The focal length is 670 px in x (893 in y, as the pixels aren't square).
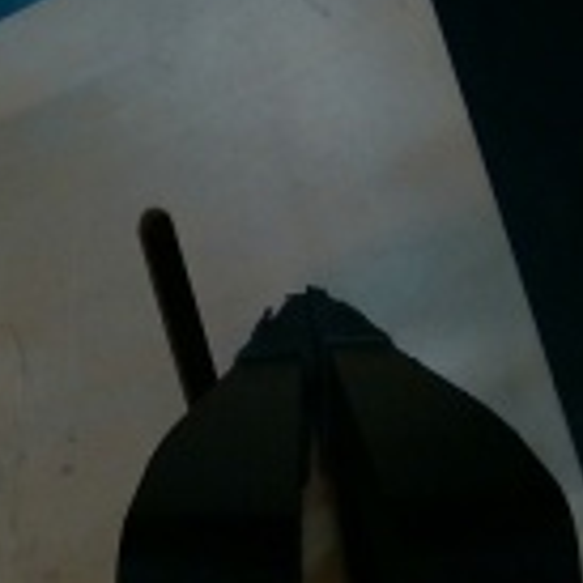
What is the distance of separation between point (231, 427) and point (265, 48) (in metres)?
0.090

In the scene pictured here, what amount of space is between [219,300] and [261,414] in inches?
2.55

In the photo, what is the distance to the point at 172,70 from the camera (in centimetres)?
15.9

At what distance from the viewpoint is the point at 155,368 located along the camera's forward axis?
0.157m

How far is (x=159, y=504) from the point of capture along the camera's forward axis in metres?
0.077

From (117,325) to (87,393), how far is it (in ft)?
0.045

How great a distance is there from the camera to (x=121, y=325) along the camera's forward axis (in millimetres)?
157

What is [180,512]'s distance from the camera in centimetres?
7.6

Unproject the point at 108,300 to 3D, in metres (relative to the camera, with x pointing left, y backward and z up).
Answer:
(0.043, -0.157, -0.001)

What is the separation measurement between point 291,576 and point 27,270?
4.26 inches

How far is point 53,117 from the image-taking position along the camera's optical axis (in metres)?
0.157

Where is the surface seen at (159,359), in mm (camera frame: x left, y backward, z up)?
(31, -157, -12)

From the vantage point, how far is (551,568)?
0.073 m

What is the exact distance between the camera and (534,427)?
0.159m

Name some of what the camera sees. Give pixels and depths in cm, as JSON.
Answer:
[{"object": "board", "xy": [240, 95], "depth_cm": 16.0}]
